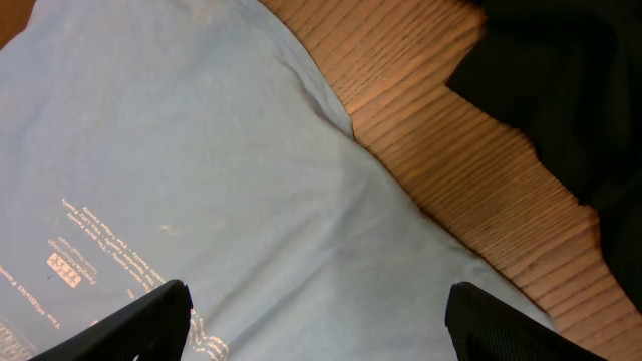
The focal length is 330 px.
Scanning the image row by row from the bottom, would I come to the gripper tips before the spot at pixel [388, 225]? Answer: Yes.
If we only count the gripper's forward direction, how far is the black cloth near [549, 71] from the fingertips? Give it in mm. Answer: It's 146 mm.
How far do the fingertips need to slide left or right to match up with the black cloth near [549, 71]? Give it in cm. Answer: 14.8 cm right, roughly.
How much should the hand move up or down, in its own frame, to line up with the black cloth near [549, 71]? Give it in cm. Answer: Shift 4.8 cm up.
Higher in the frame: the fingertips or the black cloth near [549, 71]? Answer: The black cloth near [549, 71] is higher in the frame.
